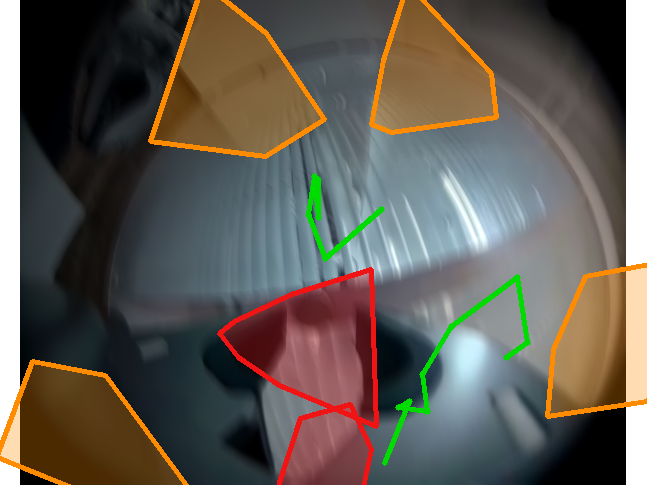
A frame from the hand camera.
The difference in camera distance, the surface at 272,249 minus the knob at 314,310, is 2.4 inches.
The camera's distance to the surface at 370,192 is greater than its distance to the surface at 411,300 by 2.4 inches.
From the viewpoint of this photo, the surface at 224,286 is 6.2 inches away.
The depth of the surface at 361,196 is 6.5 inches.
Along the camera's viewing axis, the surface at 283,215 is 7.1 inches out.
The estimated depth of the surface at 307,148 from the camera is 8.7 inches.
